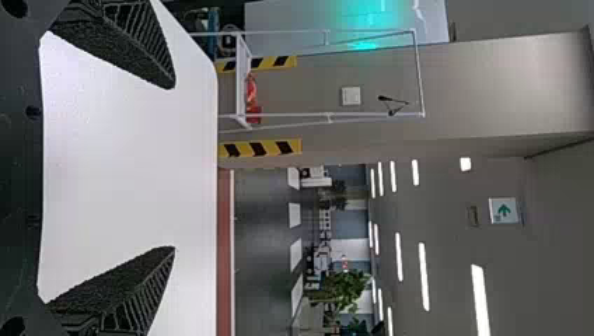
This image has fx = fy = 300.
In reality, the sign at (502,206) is 0.8 feet wide.
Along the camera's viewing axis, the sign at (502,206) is 8.9 feet out.
